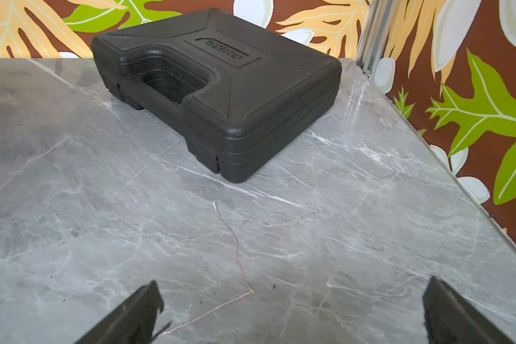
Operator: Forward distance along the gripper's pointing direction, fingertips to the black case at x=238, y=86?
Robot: roughly 7.2 inches
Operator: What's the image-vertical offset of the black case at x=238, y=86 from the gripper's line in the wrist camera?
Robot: up by 1.0 inches
